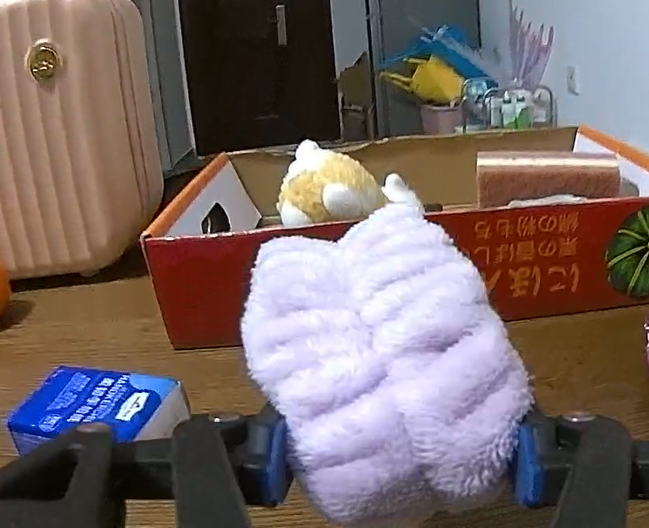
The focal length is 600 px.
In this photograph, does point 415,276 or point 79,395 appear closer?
point 415,276

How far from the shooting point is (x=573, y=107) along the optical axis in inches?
68.21

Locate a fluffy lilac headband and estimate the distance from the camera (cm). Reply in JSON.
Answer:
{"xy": [383, 358], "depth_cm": 12.1}

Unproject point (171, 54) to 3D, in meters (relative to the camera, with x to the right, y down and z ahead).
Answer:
(-1.171, -1.536, 4.235)

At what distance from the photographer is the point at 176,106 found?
4311 millimetres

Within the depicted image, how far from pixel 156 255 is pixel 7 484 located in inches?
9.92

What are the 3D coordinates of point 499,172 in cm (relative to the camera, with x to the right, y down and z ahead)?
(11.4, -6.0, 38.3)

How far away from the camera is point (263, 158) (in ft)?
1.74

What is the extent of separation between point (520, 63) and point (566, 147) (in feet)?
6.28

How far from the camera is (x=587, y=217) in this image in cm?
30.5

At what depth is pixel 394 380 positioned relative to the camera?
0.12m

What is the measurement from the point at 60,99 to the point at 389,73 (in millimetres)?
2473

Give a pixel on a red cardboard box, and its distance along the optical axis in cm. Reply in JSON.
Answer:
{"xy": [556, 276], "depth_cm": 32.1}

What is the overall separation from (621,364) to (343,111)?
4.39 metres

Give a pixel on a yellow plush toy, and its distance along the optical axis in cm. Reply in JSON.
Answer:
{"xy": [326, 192], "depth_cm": 32.1}

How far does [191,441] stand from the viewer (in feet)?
0.32

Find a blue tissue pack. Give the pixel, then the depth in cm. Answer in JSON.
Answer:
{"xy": [92, 406], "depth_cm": 25.5}

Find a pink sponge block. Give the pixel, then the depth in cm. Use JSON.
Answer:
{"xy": [545, 179], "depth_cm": 37.5}

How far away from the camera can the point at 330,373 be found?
0.12 m

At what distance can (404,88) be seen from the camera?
264.3 cm

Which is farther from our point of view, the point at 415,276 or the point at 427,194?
the point at 427,194

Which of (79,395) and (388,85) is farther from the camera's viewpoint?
(388,85)
